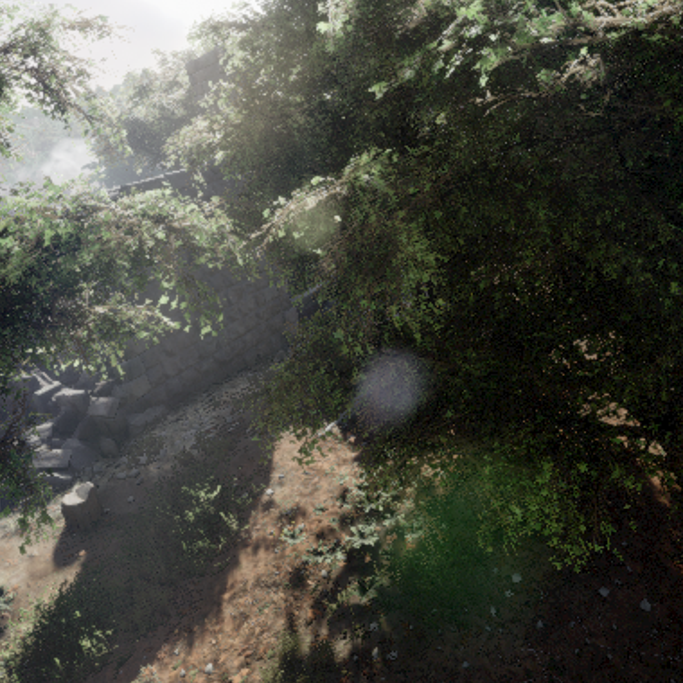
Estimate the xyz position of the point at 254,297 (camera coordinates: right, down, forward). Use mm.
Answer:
(-2225, -1190, 14597)

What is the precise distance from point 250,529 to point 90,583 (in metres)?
2.20

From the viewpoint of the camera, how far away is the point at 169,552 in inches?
328

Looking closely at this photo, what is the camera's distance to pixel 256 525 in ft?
28.9

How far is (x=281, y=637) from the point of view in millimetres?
7241

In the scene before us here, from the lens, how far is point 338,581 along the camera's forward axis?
304 inches

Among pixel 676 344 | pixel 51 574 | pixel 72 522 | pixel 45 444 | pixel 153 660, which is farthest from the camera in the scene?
pixel 45 444

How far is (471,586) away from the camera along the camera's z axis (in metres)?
7.33

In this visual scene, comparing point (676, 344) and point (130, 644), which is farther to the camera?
point (130, 644)

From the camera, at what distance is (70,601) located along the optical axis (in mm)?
7520

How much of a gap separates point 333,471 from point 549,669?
404 cm

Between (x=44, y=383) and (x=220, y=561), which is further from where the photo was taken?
(x=44, y=383)

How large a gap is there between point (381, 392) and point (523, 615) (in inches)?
198

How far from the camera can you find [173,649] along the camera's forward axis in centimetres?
741

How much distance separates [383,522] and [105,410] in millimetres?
6177

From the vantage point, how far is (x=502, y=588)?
283 inches

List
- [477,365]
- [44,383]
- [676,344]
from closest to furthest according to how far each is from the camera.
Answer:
[676,344]
[477,365]
[44,383]

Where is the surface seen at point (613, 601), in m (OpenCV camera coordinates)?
(3.12, 2.94, 6.87)

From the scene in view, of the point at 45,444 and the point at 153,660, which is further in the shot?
the point at 45,444

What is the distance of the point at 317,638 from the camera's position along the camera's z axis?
23.3 feet

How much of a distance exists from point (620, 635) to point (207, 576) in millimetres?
5196

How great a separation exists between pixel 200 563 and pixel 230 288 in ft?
23.7

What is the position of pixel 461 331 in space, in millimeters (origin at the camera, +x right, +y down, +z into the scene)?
(1353, -144, 6529)
